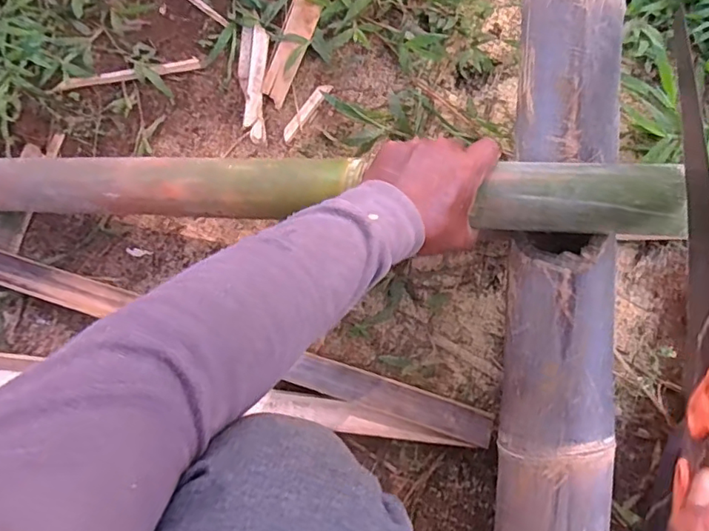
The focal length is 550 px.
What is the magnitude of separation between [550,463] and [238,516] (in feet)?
0.99

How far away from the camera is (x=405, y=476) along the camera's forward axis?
0.60 m

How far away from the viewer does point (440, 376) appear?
608mm

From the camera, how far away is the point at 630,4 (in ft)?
2.06

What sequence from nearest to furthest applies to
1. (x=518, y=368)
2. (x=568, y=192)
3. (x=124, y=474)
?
1. (x=124, y=474)
2. (x=568, y=192)
3. (x=518, y=368)

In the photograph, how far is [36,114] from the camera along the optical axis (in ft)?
2.25

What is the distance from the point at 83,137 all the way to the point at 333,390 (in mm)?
431

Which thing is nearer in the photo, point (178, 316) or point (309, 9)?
point (178, 316)

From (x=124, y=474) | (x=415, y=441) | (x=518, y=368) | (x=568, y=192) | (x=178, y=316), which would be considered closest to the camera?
(x=124, y=474)

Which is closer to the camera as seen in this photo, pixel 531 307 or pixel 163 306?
pixel 163 306

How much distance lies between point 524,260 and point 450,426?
193 millimetres

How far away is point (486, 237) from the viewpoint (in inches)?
24.92

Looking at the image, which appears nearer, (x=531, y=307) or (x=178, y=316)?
(x=178, y=316)

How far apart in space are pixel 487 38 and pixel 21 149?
0.58m

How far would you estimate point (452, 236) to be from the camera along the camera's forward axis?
453 mm

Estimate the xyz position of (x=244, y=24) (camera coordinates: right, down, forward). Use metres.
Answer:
(-0.137, -0.306, 0.685)

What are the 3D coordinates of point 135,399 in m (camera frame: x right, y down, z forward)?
(-0.093, 0.056, 0.255)

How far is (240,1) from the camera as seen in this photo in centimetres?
69.2

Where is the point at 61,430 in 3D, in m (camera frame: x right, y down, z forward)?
(-0.110, 0.062, 0.229)

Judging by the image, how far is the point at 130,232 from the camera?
2.202 ft

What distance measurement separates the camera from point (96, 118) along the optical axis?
26.96 inches

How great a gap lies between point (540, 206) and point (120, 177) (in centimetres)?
39.0

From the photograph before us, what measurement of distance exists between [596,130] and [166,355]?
40.1 cm
